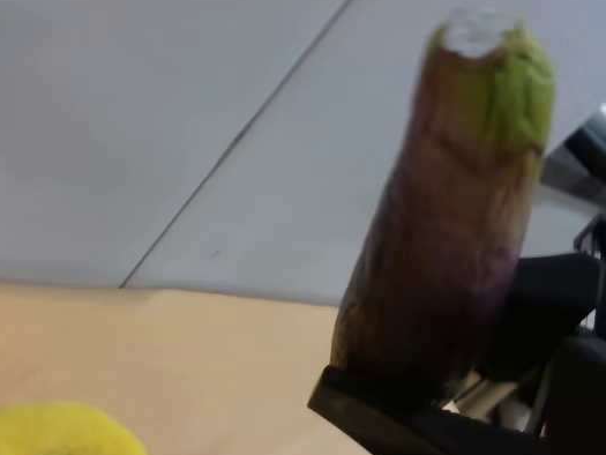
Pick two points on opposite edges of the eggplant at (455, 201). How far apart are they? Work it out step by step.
Real size ≈ 3.3 cm
Edges: (389, 179), (527, 225)
Size in the image = √((527 − 389)² + (225 − 179)²) = 145 px
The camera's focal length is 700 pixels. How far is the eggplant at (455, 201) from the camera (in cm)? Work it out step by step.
Depth = focal length × real size ÷ size in the image = 700 × 3.3 ÷ 145 = 15.9 cm
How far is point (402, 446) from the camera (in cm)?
19.4
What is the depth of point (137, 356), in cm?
61.7
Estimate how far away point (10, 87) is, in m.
0.45
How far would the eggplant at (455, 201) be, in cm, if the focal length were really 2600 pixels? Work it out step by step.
Depth = focal length × real size ÷ size in the image = 2600 × 3.3 ÷ 145 = 59.2 cm
